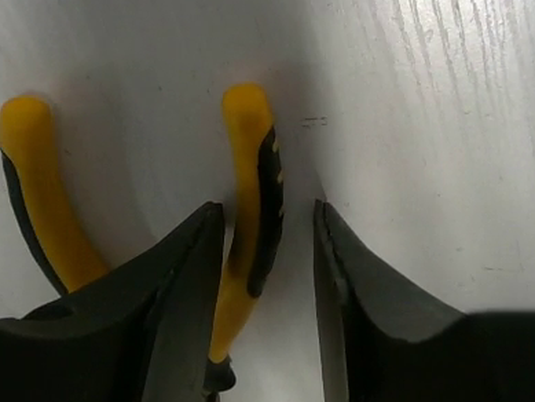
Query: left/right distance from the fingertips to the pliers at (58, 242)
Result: left 5.5 centimetres
